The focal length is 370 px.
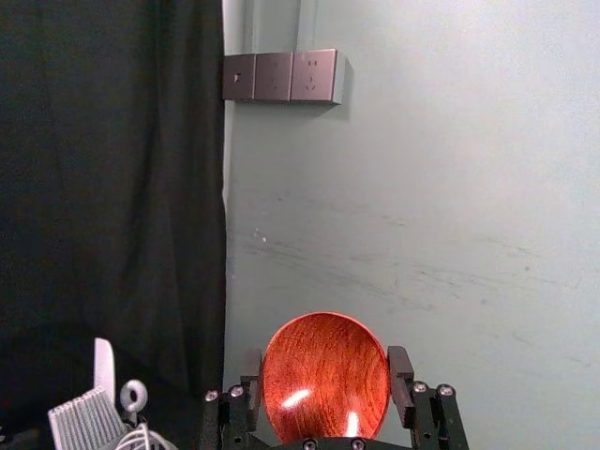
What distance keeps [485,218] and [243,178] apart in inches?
19.98

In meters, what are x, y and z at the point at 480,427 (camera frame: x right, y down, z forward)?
(0.315, 0.351, 0.635)

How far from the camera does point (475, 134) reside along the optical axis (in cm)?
57.6

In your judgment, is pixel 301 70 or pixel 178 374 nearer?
pixel 301 70

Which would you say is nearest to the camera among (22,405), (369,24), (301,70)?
(22,405)

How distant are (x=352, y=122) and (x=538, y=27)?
0.304 metres

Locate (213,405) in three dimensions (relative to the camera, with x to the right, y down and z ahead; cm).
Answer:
(-3.0, 6.2, 12.6)

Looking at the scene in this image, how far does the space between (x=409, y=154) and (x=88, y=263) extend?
25.45 inches

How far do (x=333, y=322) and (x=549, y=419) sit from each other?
61.9cm

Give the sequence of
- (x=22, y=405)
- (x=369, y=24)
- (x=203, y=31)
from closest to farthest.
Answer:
(x=22, y=405)
(x=369, y=24)
(x=203, y=31)

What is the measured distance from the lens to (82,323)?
2.412 ft

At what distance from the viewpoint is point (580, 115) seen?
19.80 inches

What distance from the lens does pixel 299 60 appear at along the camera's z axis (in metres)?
0.686

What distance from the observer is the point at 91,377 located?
1.971 feet

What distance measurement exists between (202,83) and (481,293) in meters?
0.677

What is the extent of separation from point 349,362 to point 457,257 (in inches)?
20.38

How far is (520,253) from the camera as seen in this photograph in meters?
0.566

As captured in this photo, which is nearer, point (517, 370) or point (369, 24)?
point (517, 370)

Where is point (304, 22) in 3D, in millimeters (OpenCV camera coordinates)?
(9, -394, 708)

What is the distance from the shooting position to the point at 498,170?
22.30 inches

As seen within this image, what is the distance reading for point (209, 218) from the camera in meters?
0.850

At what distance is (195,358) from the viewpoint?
0.924 meters

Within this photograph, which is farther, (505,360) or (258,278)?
(258,278)
